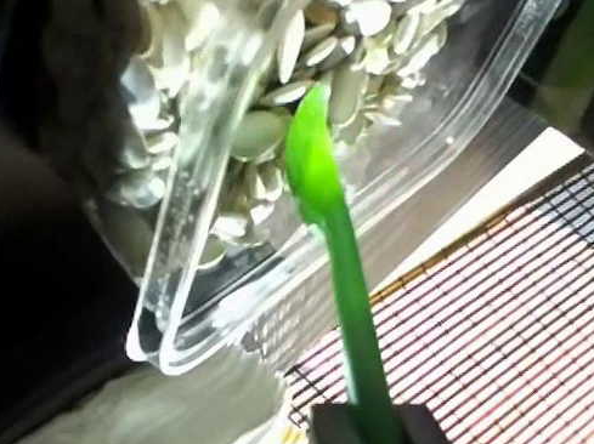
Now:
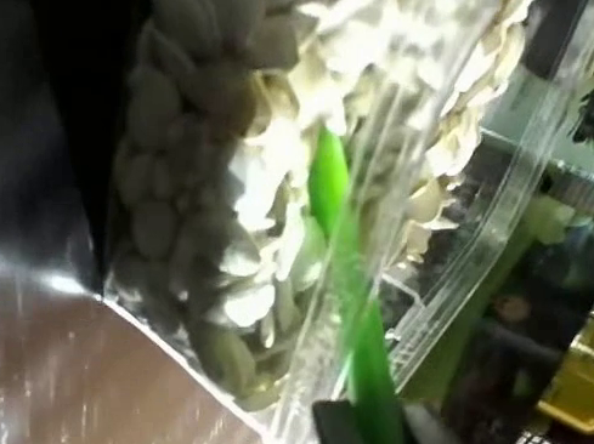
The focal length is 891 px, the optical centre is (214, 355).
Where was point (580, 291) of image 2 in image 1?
out of view
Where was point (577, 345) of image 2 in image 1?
out of view
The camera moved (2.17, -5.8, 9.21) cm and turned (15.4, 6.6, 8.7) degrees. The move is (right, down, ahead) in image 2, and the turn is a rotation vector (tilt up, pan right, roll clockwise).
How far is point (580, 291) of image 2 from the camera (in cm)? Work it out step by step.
Match in image 1: out of view, so can't triangulate
Estimated depth ≈ 43.4 cm
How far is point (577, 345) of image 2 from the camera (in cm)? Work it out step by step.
Match in image 1: out of view, so can't triangulate
Estimated depth ≈ 42.0 cm
